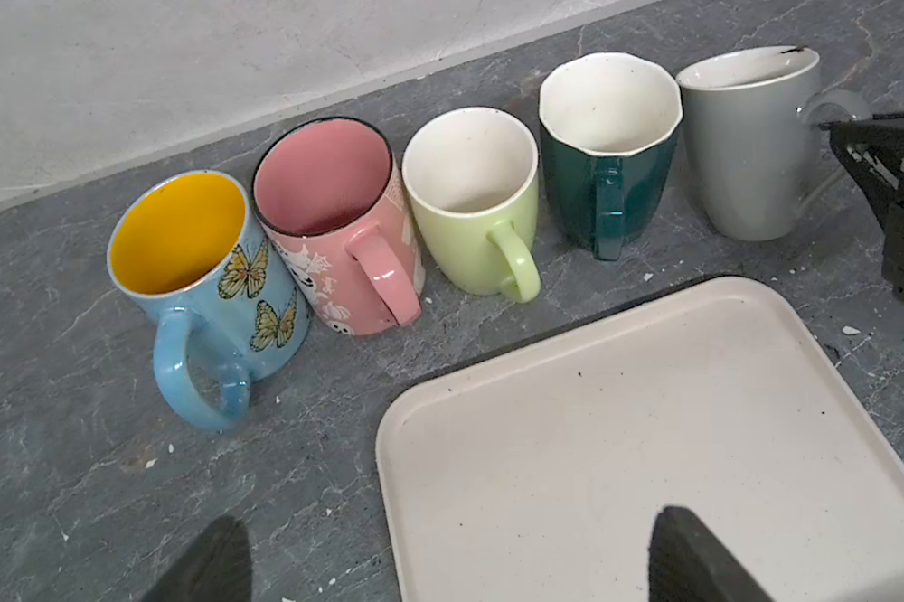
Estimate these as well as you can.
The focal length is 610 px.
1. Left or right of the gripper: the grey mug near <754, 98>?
That's right.
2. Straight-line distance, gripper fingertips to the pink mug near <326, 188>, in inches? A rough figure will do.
13 in.
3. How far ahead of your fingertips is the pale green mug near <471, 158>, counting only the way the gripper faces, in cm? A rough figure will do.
Estimated 31 cm.
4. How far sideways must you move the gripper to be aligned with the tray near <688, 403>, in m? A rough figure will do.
0.14 m to the right or so.
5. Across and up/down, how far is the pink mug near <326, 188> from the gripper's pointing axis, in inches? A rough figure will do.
It's 3 in to the left and 3 in down in the gripper's frame.
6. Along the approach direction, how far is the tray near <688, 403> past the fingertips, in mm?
Something like 213 mm.
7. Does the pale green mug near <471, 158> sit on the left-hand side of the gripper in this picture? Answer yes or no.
no
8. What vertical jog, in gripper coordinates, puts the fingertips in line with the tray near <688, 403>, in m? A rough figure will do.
The TCP, moving up or down in the gripper's frame to center on the tray near <688, 403>, needs to go 0.17 m down.
